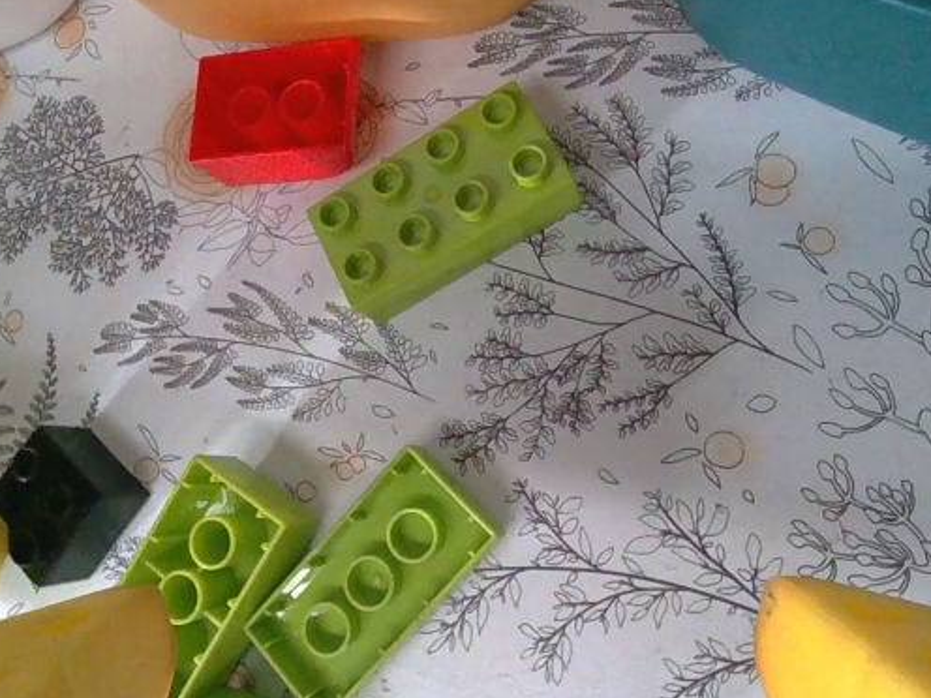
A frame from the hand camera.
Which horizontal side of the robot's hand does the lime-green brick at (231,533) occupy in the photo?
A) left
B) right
A
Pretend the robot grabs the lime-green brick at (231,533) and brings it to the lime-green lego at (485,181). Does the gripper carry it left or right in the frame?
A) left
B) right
B
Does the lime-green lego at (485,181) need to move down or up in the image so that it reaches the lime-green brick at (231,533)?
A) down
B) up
A
